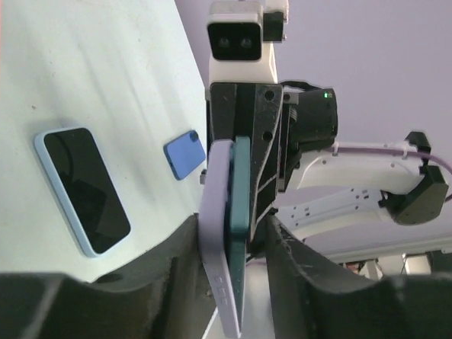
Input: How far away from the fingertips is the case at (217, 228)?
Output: 1.9 centimetres in a straight line.
